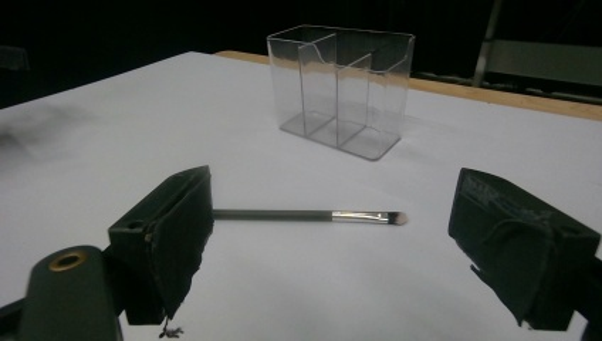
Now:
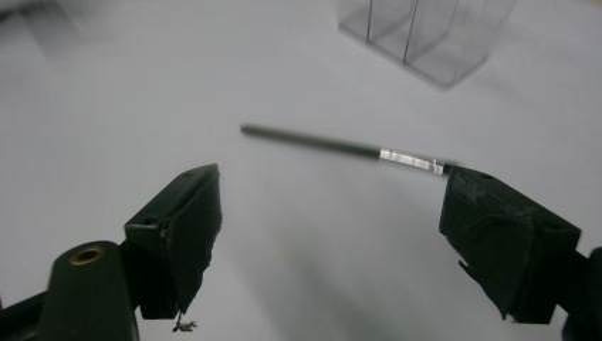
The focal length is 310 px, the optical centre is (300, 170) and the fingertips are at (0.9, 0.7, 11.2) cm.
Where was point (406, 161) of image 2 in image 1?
[356, 219]
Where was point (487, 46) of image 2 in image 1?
[397, 131]
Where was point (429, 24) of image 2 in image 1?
[351, 121]
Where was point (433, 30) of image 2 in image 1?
[355, 125]
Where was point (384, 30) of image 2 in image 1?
[316, 129]
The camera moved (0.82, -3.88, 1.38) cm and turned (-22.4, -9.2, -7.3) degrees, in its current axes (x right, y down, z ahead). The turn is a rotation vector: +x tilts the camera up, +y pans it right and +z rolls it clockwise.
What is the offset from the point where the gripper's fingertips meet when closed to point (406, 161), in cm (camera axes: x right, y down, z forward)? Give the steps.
Same point in image 1: (356, 219)
Lens distortion: small
With the camera's turn undone = (356, 219) rotated by (22.4, 9.2, 7.3) degrees = (412, 106)
Disparity in y = 106 − 161 = -55 px
Pixels from centre = 106 − 170 = -64 px
Depth = (focal length × move down − pixels from centre × move ahead) / disparity = (310 × (-3.88) − (-64) × 1.38) / (-55) = (-1202.8 − (-88.32)) / (-55) = -1114.48 / (-55) = 20.3 cm
Right of the camera = (x − centre x) × depth / focal length = (406 − 300) × 20.3 / 310 = 6.9 cm
Down from the camera = (y − centre y) × depth / focal length = (161 − 170) × 20.3 / 310 = -0.6 cm
From the fingertips = (right, down, depth) − fingertips = (6.9, -0.6, 20.3) − (0.9, 0.7, 11.2) = (6.0, -1.3, 9.1) cm
Would closing now pinch that exact spot? no
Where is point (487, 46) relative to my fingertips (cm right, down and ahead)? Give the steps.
Same point in image 1: (397, 131)
Lens distortion: small
With the camera's turn undone = (397, 131) rotated by (22.4, 9.2, 7.3) degrees = (488, 6)
Disparity in y = 6 − 46 = -40 px
Pixels from centre = 6 − 170 = -164 px
Depth = (focal length × move down − pixels from centre × move ahead) / disparity = (310 × (-3.88) − (-164) × 1.38) / (-40) = (-1202.8 − (-226.32)) / (-40) = -976.48 / (-40) = 24.4 cm
Right of the camera ≈ 14.9 cm
Down from the camera ≈ -9.9 cm
From the fingertips = (right, down, depth) − fingertips = (14.9, -9.9, 24.4) − (0.9, 0.7, 11.2) = (14.0, -10.6, 13.2) cm
Would closing now pinch that exact spot? no
